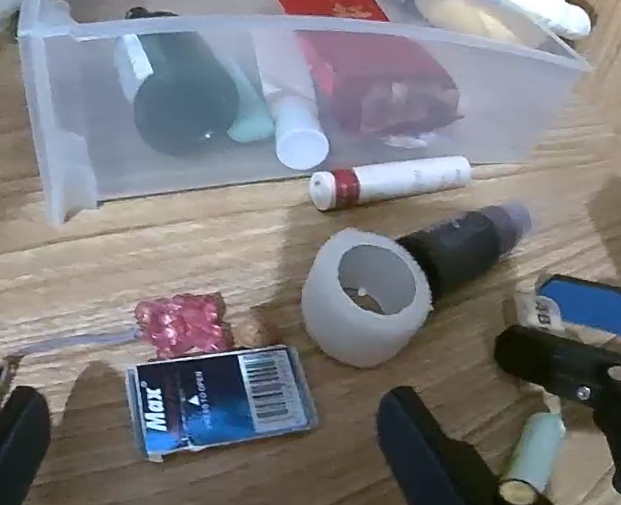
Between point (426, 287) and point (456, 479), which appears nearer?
point (456, 479)

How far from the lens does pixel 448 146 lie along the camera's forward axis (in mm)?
227

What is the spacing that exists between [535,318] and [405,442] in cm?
10.9

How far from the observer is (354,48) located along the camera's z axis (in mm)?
156

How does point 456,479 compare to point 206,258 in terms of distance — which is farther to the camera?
point 206,258

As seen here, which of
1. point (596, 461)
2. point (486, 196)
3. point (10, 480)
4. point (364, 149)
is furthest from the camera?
point (486, 196)

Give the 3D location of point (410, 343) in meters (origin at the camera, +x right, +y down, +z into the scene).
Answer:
(0.036, 0.032, 0.168)

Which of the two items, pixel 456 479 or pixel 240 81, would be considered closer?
pixel 456 479

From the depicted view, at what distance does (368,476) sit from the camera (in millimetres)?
134

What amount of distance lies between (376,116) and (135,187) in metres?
0.099

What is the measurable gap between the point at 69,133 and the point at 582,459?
0.713 feet

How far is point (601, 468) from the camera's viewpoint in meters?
0.155

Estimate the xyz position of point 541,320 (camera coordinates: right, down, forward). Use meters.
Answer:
(0.093, 0.026, 0.178)

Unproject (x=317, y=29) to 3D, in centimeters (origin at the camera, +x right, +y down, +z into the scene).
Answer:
(0.5, -7.0, 14.2)

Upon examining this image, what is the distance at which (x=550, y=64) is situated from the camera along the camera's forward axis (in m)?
0.203

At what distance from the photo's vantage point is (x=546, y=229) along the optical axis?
0.235 m

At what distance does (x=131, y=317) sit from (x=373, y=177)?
11.1 cm

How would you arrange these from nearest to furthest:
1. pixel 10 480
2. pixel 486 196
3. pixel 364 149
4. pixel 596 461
pixel 10 480
pixel 596 461
pixel 364 149
pixel 486 196

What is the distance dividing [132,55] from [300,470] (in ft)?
0.419

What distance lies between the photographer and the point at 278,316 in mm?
161

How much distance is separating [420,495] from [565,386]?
8.3 cm

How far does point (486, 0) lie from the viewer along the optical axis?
27.4 centimetres

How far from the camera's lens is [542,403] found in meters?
0.167
